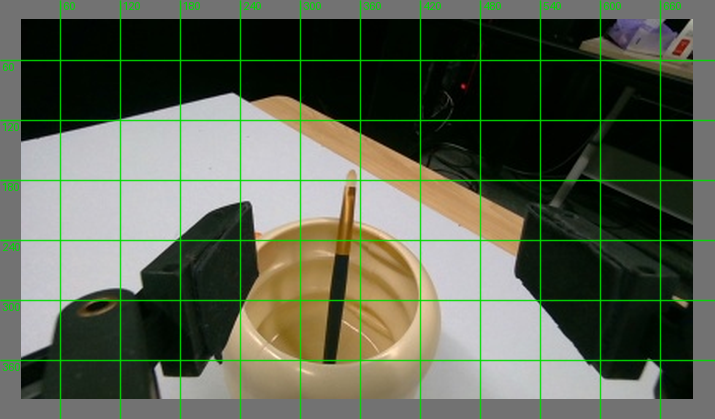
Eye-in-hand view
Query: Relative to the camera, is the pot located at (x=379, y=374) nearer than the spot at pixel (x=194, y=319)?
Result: nope
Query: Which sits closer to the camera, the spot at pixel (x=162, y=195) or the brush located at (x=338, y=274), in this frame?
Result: Closer: the brush located at (x=338, y=274)
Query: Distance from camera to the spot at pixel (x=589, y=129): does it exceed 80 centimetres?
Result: yep
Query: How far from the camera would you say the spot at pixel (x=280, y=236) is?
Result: 17.5 centimetres, roughly.
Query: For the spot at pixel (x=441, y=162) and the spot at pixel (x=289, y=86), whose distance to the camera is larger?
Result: The spot at pixel (x=441, y=162) is the farther one.
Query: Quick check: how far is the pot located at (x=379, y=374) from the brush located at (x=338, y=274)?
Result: Roughly 5.7 centimetres in a straight line.
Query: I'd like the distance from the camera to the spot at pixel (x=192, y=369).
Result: The camera is 6.9 centimetres from the spot at pixel (x=192, y=369).
